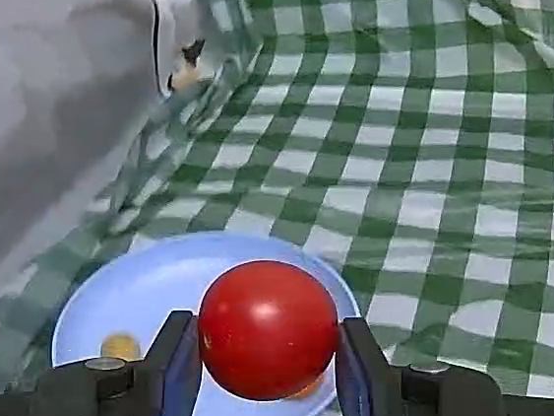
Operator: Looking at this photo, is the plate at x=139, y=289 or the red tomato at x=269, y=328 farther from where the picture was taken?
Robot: the plate
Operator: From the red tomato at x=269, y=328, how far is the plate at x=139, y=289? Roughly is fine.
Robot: 16 in or so.
